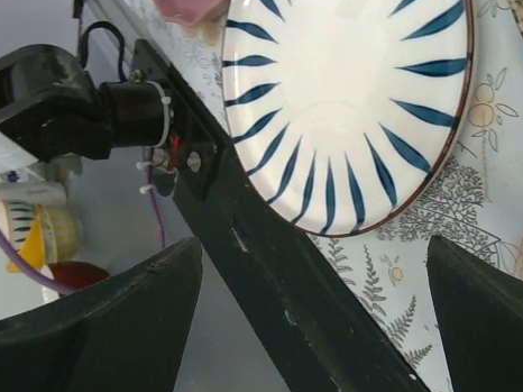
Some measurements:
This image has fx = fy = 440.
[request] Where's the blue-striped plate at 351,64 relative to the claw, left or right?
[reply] My answer: right.
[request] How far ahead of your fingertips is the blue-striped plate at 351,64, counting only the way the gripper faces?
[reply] It's 13.7 cm.
